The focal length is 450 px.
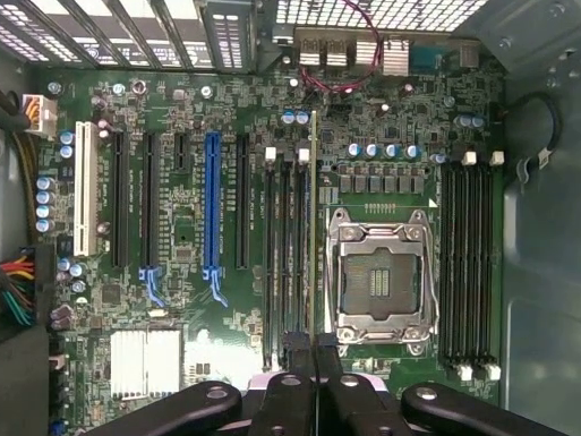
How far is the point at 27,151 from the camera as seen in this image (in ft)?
0.930

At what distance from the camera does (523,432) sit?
0.280 feet

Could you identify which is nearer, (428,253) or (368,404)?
(368,404)

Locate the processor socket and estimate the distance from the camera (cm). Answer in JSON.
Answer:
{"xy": [381, 275], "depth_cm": 31.2}

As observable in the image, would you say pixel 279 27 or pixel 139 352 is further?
pixel 139 352

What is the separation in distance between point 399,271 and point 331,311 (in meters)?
0.055

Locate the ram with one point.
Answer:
(313,224)

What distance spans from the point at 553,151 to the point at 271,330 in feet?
0.701

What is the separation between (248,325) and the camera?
30.8 cm

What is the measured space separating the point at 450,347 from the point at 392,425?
25.4 centimetres

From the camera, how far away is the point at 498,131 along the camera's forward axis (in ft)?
1.048

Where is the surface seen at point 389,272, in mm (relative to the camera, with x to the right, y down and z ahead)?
(69, 38, 312)

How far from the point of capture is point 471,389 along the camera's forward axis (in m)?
0.322

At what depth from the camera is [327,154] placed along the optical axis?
31.0cm

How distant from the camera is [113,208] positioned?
29.6cm

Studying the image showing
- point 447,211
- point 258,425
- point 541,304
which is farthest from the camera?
point 447,211

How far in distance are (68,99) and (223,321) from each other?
182 millimetres

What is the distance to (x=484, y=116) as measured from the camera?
31.8 cm

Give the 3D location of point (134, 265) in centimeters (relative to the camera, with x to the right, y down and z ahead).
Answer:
(-10.5, 3.2, 30.1)
